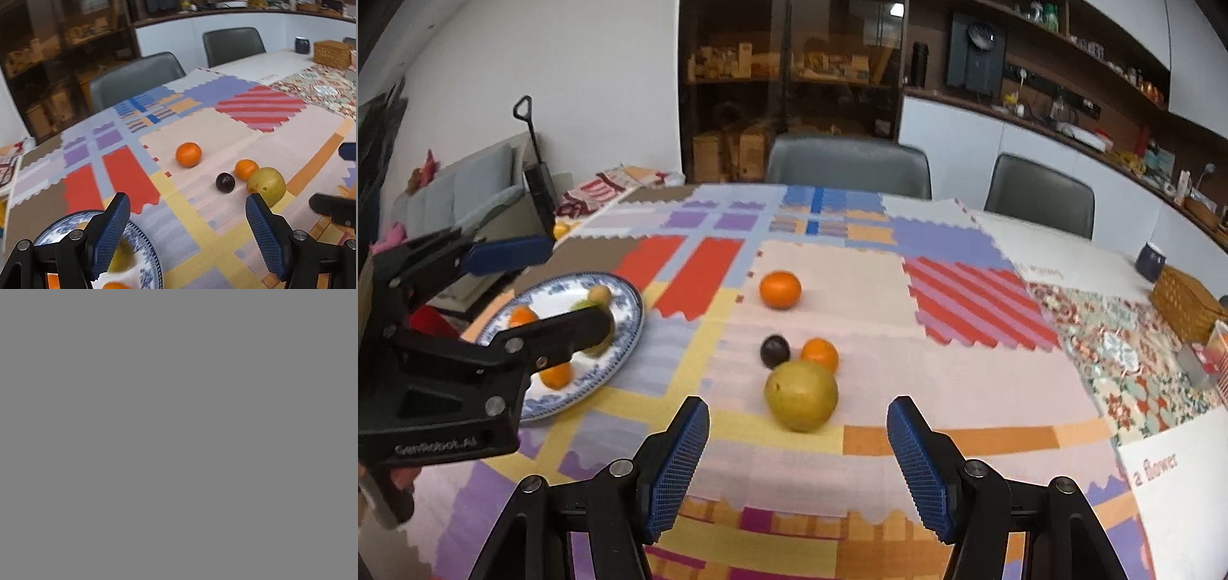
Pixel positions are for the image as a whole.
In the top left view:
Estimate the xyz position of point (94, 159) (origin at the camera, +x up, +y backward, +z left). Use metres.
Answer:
(-0.032, -0.390, 0.175)

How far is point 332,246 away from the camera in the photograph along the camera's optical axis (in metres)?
0.059

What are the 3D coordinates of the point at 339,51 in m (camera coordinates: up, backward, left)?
(0.379, -0.541, -0.647)

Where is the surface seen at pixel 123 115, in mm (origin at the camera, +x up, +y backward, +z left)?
(82, -541, 154)

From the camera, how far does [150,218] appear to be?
0.823 ft

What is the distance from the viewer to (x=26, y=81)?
92.8cm

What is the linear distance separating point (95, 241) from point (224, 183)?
0.666 feet

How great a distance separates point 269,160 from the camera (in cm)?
29.0

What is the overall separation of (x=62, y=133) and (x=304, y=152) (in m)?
0.622

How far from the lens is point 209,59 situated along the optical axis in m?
0.907

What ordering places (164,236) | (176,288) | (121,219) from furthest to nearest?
1. (164,236)
2. (176,288)
3. (121,219)

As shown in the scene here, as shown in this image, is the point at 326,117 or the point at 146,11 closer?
the point at 326,117

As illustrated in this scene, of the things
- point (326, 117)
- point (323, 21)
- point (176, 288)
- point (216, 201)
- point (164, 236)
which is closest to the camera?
point (176, 288)

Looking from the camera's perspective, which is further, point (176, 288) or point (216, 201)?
point (216, 201)

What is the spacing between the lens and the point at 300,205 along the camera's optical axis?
0.696 feet

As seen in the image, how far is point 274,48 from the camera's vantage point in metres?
1.570

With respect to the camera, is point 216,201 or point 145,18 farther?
point 145,18

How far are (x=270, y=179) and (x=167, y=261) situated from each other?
149 mm

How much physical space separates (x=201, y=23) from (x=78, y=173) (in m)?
1.212

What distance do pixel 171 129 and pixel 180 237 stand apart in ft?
0.812

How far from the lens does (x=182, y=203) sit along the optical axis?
0.858ft

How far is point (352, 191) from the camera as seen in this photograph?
19.7cm

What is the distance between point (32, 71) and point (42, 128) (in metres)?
0.372
